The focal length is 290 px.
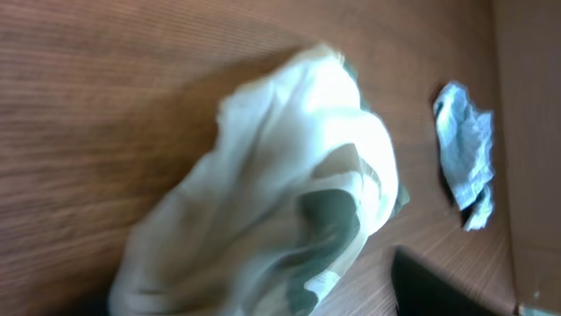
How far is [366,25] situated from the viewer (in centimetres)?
24.6

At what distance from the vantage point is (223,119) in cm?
12.9

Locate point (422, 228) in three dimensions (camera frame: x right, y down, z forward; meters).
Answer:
(0.151, 0.075, 0.303)

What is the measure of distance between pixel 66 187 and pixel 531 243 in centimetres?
84.5

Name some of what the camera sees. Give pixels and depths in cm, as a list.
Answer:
- garment [280, 193]: 12.3 cm

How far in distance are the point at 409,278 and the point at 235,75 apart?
12.1cm

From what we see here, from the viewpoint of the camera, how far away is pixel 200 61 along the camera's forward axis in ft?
0.451

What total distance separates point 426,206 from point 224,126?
0.890 ft

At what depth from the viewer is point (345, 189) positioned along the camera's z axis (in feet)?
0.396

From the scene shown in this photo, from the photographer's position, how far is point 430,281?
2.80 inches

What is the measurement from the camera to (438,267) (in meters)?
0.330

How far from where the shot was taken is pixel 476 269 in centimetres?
43.6

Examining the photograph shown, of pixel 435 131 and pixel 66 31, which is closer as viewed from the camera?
pixel 66 31

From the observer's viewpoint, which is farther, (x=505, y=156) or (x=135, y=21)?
(x=505, y=156)

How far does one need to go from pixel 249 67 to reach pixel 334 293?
0.159 m

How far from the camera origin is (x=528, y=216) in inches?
24.65

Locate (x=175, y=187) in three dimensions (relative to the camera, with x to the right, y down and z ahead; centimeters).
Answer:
(-4.7, 1.3, 12.5)

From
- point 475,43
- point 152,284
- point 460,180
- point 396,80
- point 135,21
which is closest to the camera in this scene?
point 152,284
